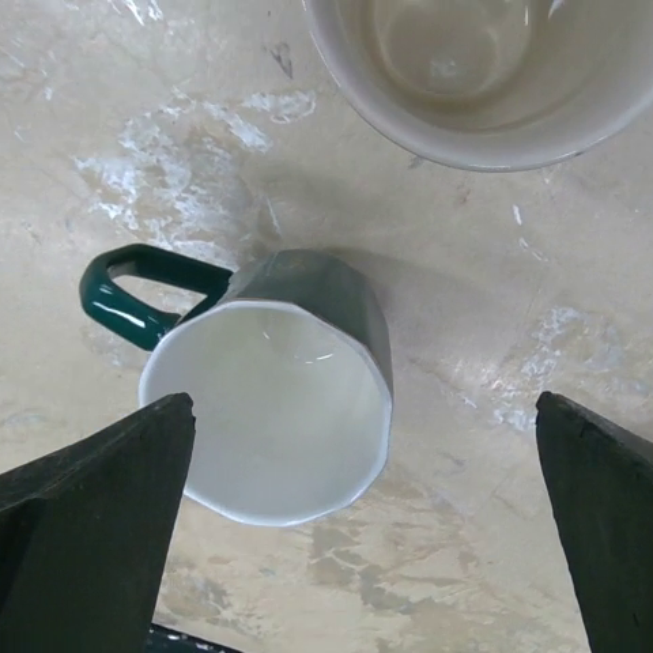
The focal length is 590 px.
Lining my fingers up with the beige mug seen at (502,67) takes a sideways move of 6cm right.
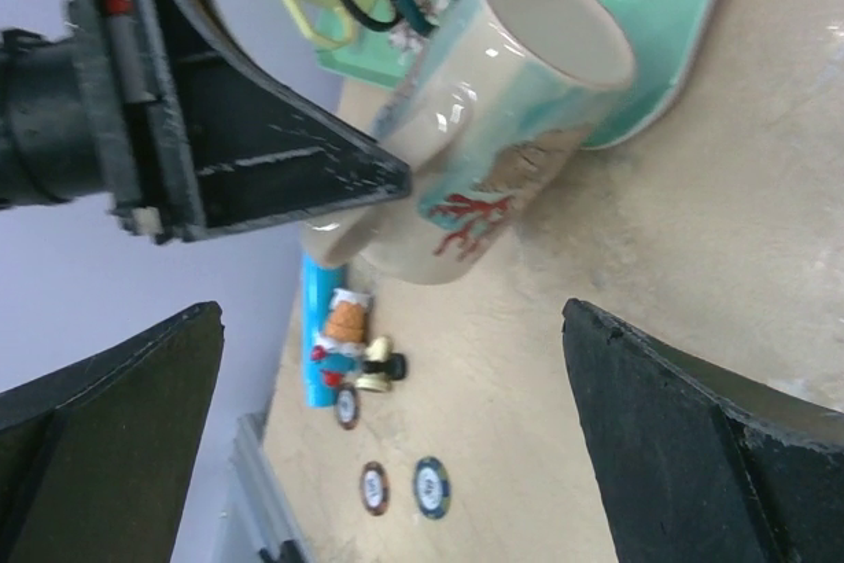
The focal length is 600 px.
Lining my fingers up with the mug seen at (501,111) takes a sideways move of 4cm right.
